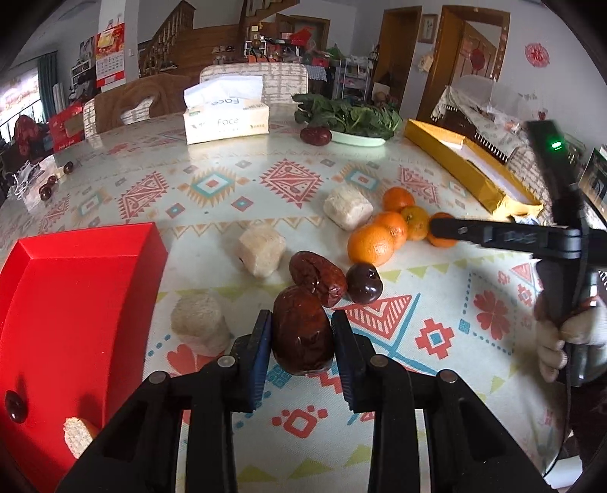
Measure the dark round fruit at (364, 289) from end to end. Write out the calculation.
True span: about 2.8 cm
Opposite edges: (363, 262), (366, 304)
Span in pixels = sqrt((366 - 363)^2 + (304 - 262)^2) = 42 px
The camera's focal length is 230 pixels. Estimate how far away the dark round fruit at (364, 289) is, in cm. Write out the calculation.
Depth = focal length * true span / span in pixels = 230 * 2.8 / 42 = 15.3 cm
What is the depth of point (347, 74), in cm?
290.8
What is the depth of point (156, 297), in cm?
14.4
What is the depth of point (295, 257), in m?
0.16
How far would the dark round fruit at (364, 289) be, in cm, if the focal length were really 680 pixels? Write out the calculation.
Depth = focal length * true span / span in pixels = 680 * 2.8 / 42 = 45.3 cm
